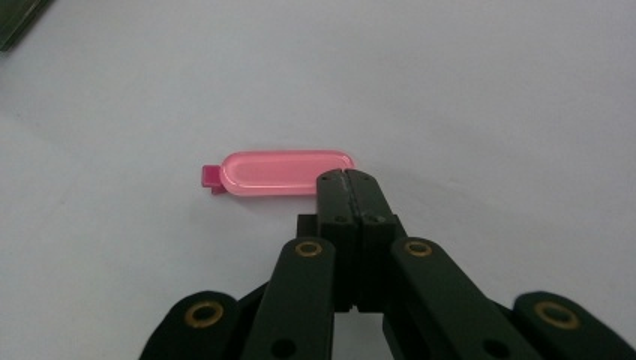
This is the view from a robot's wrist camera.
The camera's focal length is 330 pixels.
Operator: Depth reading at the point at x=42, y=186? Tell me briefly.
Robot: 12.9 cm from the camera.
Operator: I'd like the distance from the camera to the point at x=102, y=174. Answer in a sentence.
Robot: It's roughly 12.8 cm from the lens.
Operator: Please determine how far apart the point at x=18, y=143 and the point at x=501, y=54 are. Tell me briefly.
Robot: About 19.9 cm apart.
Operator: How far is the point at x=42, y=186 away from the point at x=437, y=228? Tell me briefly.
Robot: About 15.2 cm apart.
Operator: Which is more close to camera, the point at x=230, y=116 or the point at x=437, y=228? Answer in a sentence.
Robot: The point at x=437, y=228 is closer to the camera.
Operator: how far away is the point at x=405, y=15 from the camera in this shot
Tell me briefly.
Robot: Depth: 13.2 cm.
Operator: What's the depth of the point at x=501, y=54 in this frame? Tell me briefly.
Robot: Approximately 12.2 cm.
